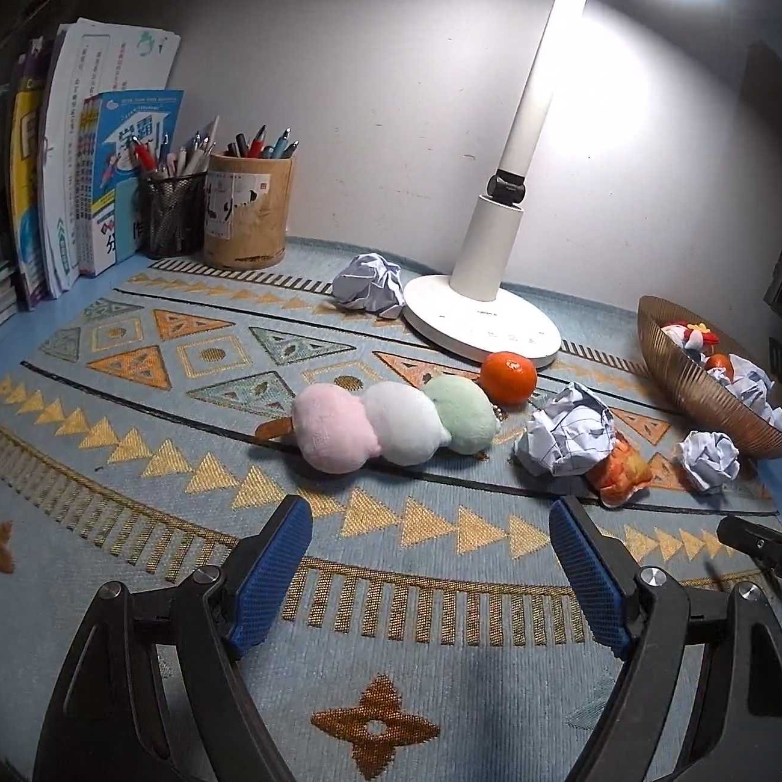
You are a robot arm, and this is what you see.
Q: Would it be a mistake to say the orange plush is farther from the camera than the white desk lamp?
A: yes
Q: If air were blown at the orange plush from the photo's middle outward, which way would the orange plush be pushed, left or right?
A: right
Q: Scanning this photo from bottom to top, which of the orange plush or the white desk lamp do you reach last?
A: the white desk lamp
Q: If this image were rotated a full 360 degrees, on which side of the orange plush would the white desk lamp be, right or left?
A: left
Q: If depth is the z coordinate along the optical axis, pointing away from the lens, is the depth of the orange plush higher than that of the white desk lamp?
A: no
